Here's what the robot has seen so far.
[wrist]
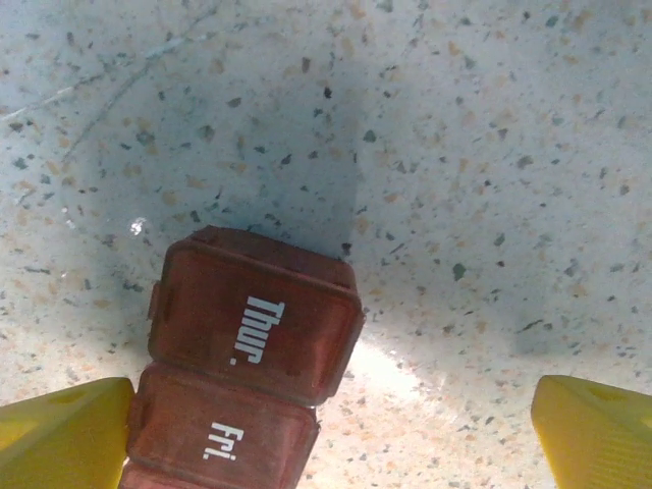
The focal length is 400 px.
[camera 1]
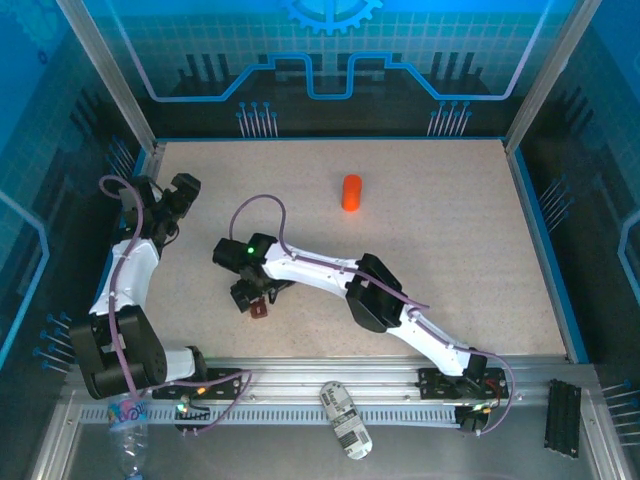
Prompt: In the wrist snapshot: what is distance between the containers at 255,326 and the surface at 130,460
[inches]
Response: 1.8 inches

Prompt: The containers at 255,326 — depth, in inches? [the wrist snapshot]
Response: 3.1 inches

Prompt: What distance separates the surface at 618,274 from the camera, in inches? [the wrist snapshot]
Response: 3.8 inches

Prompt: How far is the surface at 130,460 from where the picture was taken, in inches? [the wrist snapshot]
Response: 3.5 inches

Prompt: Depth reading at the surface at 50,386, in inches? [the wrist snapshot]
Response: 4.4 inches

